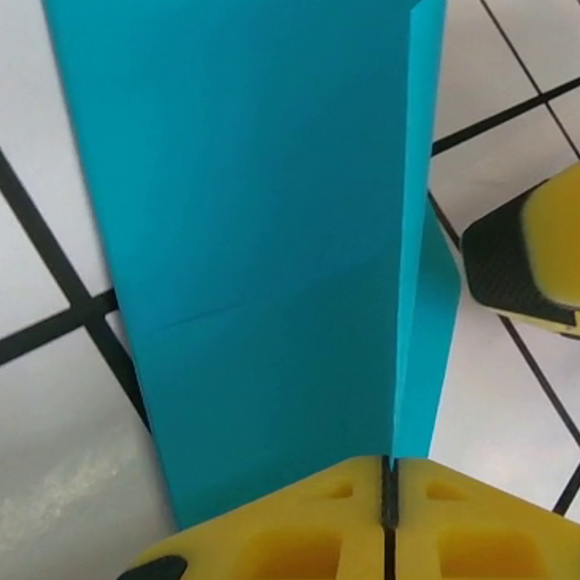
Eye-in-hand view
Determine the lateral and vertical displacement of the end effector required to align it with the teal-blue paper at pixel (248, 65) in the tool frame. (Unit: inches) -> Left by 1.3 inches, up by 1.9 inches.
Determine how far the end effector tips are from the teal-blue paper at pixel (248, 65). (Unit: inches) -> 3.8 inches.
